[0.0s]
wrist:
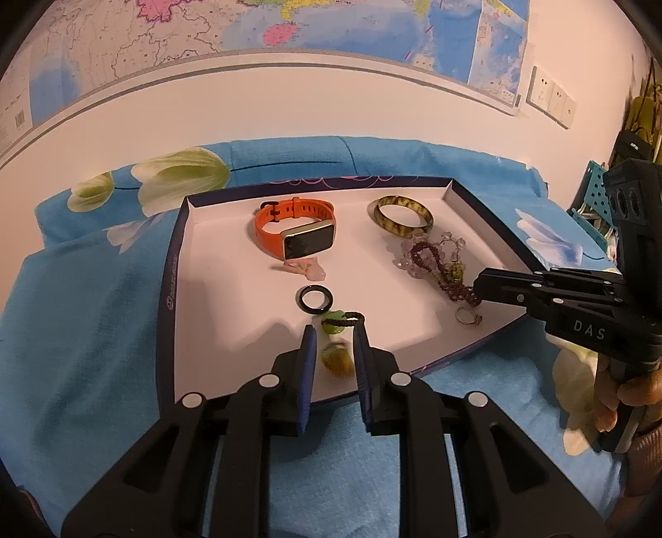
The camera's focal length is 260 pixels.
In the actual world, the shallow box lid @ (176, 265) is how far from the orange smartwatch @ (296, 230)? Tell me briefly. Around 89 mm.
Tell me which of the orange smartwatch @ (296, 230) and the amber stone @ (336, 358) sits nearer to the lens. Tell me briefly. The amber stone, by the look of it.
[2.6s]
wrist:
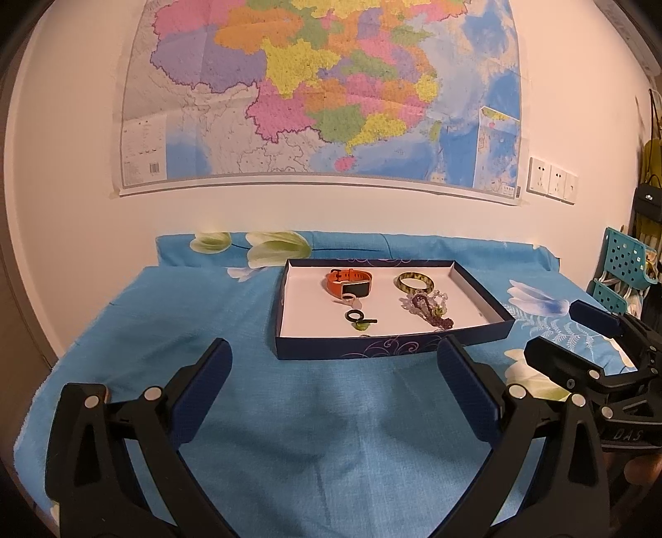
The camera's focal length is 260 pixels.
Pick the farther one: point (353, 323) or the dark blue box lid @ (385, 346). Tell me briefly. Point (353, 323).
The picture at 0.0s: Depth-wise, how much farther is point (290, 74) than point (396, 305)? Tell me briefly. Roughly 50 mm farther from the camera.
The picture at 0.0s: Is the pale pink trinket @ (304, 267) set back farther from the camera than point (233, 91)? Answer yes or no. no
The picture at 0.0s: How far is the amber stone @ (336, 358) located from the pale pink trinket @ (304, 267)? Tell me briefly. That's roughly 71 mm.
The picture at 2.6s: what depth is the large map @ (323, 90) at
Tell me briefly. About 370 mm from the camera.
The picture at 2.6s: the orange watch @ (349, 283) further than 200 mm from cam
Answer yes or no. yes
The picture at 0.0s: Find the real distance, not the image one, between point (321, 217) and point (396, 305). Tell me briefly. Straight line: 103 mm.
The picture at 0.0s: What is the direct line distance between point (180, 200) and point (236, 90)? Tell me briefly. It's about 142 mm.
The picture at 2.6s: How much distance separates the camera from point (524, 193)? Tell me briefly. Around 472 mm.
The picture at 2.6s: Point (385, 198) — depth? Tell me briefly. The depth is 466 mm.
